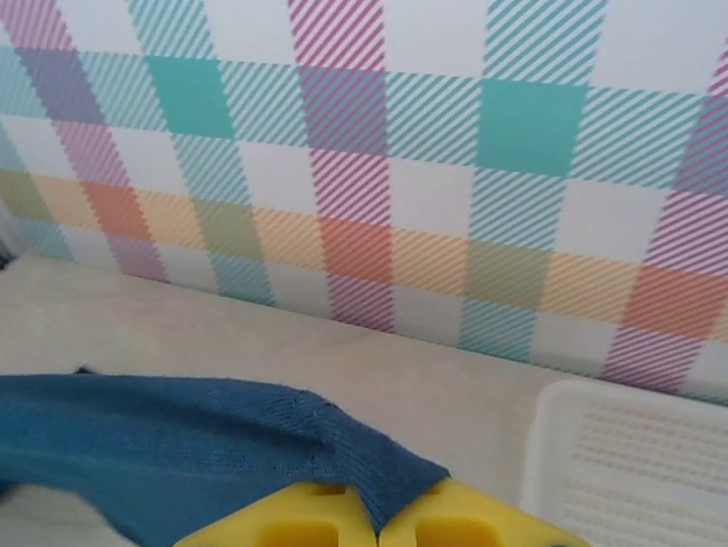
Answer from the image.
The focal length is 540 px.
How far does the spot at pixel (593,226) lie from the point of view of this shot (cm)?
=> 52.5 cm
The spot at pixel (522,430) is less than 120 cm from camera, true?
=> yes
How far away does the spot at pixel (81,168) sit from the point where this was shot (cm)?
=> 70.9 cm
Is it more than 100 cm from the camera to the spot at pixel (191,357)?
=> no
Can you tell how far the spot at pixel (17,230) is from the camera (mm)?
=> 851 mm
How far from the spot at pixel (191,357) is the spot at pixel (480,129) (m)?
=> 0.456 m
